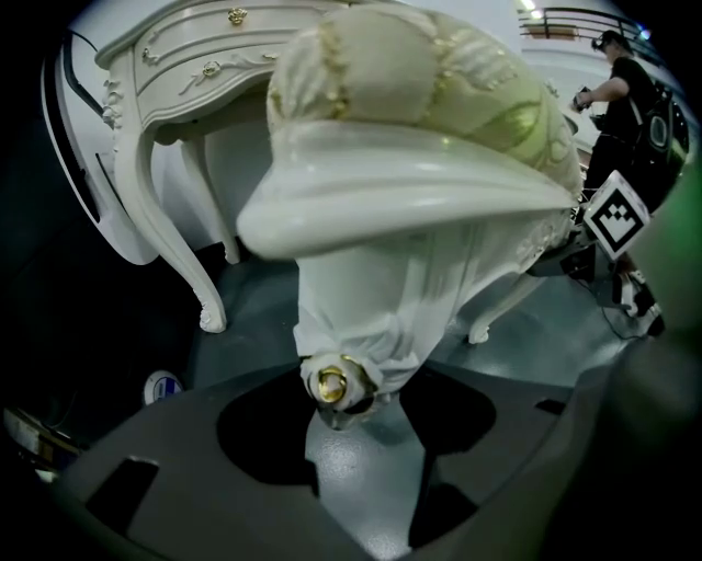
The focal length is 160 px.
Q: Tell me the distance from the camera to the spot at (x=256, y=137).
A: 0.340 m
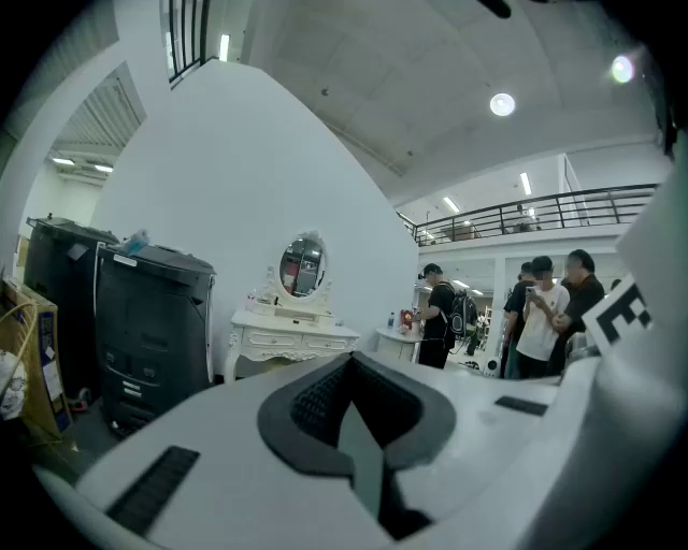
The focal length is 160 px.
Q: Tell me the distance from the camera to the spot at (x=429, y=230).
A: 4.521 m
